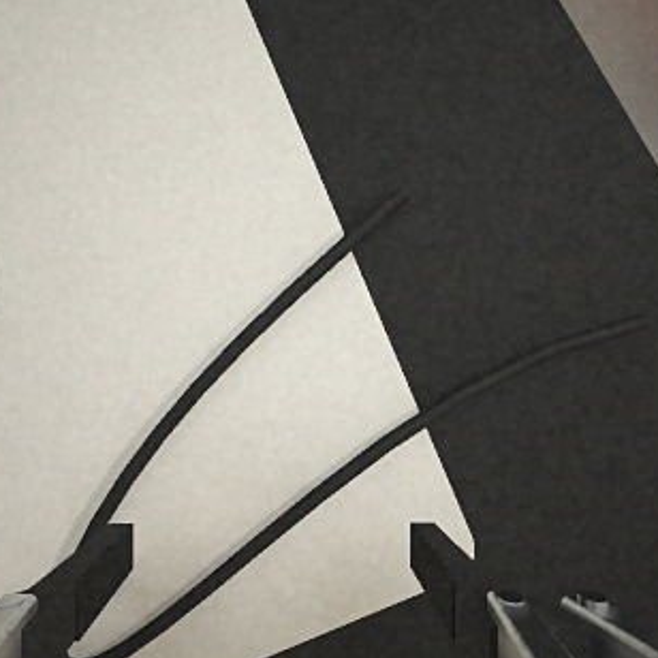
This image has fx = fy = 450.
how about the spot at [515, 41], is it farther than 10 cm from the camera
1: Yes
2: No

1

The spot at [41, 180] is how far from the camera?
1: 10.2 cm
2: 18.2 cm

2

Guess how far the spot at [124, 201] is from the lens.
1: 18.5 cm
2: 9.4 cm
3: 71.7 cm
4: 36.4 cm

1

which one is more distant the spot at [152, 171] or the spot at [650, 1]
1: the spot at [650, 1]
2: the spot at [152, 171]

1

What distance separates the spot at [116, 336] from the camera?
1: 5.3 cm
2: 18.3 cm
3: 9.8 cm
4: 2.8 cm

2

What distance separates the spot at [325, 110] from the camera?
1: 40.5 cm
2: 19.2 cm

2

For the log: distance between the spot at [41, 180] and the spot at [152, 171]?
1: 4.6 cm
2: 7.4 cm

1

